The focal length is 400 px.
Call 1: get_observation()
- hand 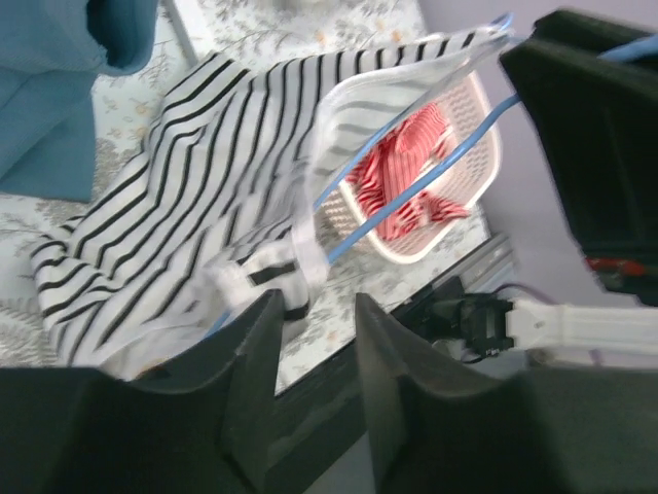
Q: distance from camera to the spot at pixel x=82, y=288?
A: 332 mm, roughly.
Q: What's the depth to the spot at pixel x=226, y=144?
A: I'd estimate 394 mm.
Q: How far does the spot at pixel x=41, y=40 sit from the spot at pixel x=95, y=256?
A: roughly 177 mm
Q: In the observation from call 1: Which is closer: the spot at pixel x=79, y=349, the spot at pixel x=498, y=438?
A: The spot at pixel x=498, y=438 sits closer.
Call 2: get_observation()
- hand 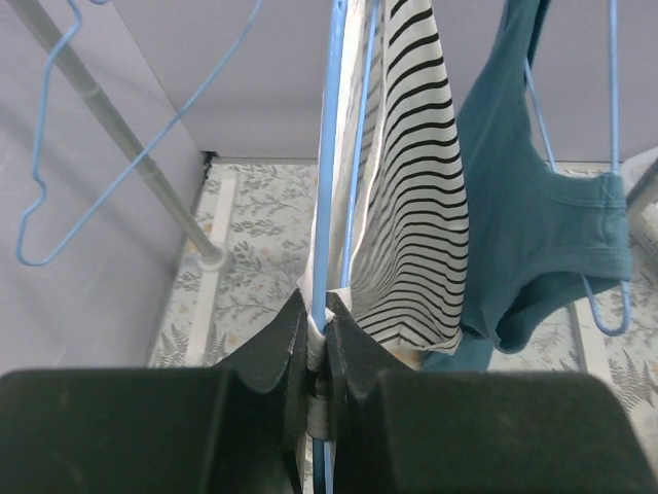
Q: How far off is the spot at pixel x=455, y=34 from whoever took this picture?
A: I'd estimate 567 mm.
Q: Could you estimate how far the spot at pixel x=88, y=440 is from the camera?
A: Estimated at 30 mm.
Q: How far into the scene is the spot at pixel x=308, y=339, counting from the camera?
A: 115 mm, roughly.
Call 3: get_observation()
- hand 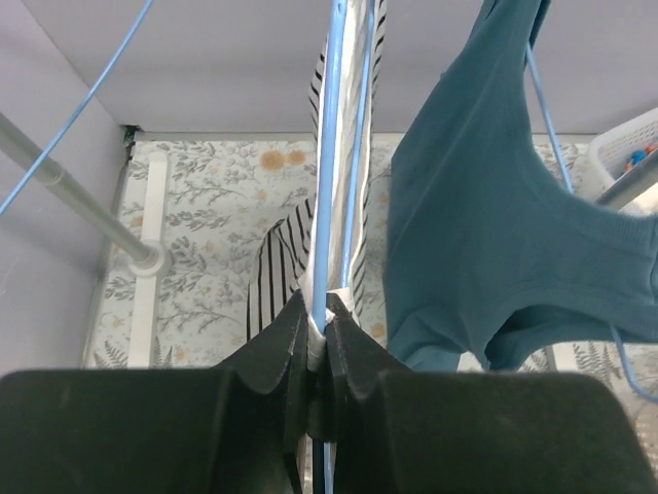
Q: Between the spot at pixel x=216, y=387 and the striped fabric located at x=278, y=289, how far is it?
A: My estimate is 536 mm.
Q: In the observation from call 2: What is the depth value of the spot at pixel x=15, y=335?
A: I'd estimate 448 mm.
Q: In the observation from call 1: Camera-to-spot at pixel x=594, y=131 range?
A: Depth: 134 mm.
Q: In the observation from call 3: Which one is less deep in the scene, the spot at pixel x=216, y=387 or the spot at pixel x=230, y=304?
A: The spot at pixel x=216, y=387 is nearer.
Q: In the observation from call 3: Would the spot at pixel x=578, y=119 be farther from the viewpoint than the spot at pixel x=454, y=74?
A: Yep.
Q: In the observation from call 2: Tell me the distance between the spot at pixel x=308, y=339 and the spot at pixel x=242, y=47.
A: Looks like 626 mm.
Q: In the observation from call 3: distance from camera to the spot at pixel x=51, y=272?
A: 542 mm from the camera.
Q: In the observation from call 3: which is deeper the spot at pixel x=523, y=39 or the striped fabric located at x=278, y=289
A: The striped fabric located at x=278, y=289, by depth.
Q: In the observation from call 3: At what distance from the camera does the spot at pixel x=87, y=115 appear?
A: The depth is 617 mm.
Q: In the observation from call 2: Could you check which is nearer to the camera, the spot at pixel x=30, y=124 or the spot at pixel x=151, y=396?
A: The spot at pixel x=151, y=396 is nearer.
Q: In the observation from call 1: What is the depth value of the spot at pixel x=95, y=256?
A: Roughly 358 mm from the viewpoint.
